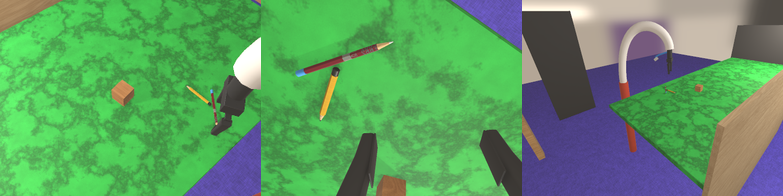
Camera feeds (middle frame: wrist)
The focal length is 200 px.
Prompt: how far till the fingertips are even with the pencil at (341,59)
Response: 11.9 cm

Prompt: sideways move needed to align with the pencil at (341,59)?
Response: 9.1 cm to the left

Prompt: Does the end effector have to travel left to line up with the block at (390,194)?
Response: yes

